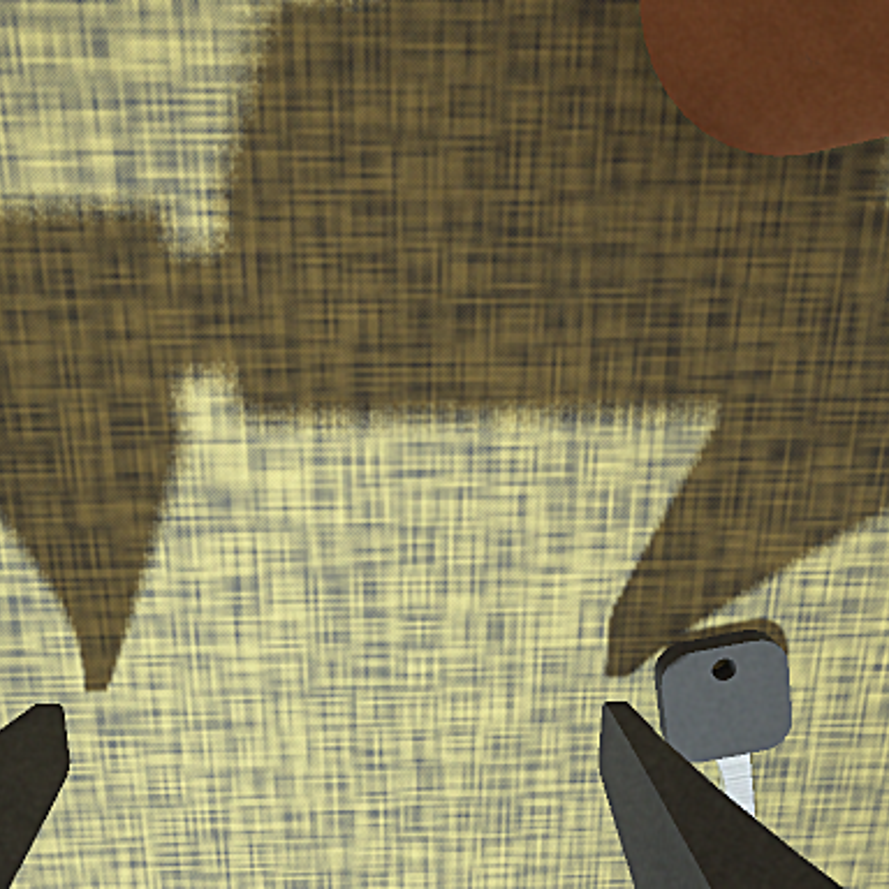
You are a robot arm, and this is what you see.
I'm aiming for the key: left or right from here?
right

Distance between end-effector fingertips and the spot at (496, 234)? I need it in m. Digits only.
0.077

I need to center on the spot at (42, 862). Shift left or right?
left

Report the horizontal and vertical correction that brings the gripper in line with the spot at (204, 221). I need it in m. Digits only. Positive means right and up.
-0.017, 0.074

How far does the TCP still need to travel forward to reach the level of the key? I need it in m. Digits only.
0.010

